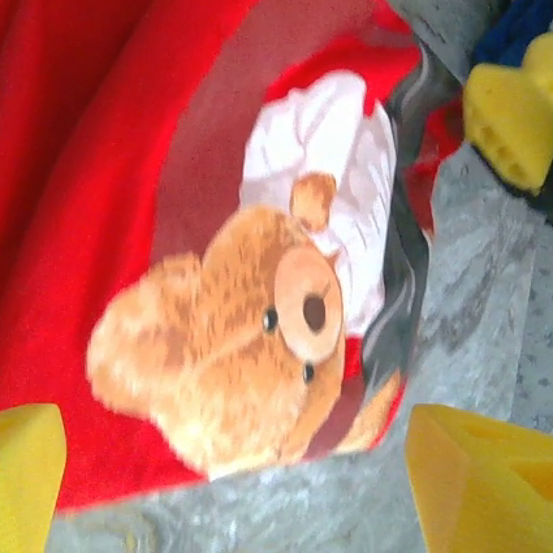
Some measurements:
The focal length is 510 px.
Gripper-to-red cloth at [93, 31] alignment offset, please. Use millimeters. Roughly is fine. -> 39 to the left / 63 up
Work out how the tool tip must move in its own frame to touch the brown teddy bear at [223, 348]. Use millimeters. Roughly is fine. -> 4 to the left / 32 down / 67 forward
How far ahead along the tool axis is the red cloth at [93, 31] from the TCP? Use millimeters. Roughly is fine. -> 82
